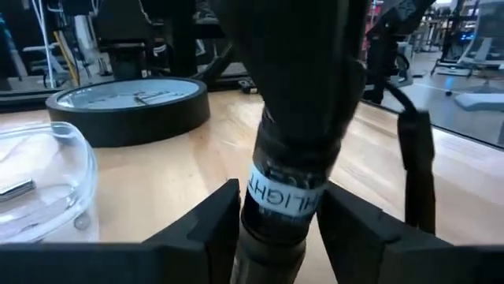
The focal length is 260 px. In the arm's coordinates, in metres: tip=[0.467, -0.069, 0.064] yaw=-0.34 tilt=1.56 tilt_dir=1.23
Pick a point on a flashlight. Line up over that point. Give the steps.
Flashlight: pixel (287, 198)
Spot straight below the gripper: below the image
Gap right in the image ≈ 0.001 m
Gap up in the image ≈ -0.026 m (as if seen from straight overhead; perspective puts the point's pixel above the landing spot)
Image right, in the arm's axes = (cos(yaw), sin(yaw)) = (cos(-0.34), sin(-0.34)) = (0.943, -0.333)
Image up, in the arm's axes = (-sin(yaw), cos(yaw)) = (0.333, 0.943)
Move = gap right × image right + gap up × image up = 0.001 × (0.943, -0.333) + (-0.026) × (0.333, 0.943) = (-0.008, -0.025) m
Target = tip + move = (0.467, -0.069) + (-0.008, -0.025) = (0.459, -0.094) m
Length of the move = √((-0.008)² + (-0.025)²) = 0.026 m
Lined up before moving (within 0.02 m)? 0.026 ≥ 0.02, so no
